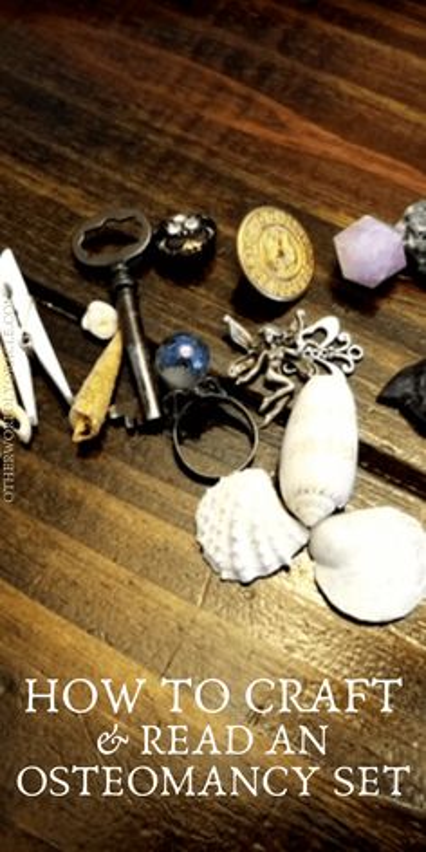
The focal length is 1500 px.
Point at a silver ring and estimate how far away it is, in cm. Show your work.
Position in the image: (194, 419)
Endpoints: (194, 477), (224, 392)
Size in pixels = √((224 − 194)² + (477 − 392)²) = 90 px
True size ≈ 2.2 cm
Depth = focal length × true size / size in pixels = 1500 × 2.2 / 90 = 36.7 cm
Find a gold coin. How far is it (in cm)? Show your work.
Position in the image: (275, 253)
Endpoints: (255, 208), (295, 298)
Size in pixels = √((295 − 255)² + (298 − 208)²) = 98 px
True size ≈ 2.5 cm
Depth = focal length × true size / size in pixels = 1500 × 2.5 / 98 = 38.3 cm
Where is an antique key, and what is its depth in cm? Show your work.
Position in the image: (114, 260)
Endpoints: (105, 212), (152, 419)
Size in pixels = √((152 − 105)² + (419 − 212)²) = 212 px
True size ≈ 5.4 cm
Depth = focal length × true size / size in pixels = 1500 × 5.4 / 212 = 38.2 cm
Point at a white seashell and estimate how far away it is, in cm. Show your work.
Position in the image: (320, 450)
Endpoints: (309, 526), (329, 374)
Size in pixels = √((329 − 309)² + (526 − 374)²) = 153 px
True size ≈ 3.5 cm
Depth = focal length × true size / size in pixels = 1500 × 3.5 / 153 = 34.3 cm
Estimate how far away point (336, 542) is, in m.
0.339
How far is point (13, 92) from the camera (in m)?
0.413
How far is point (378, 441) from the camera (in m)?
0.361
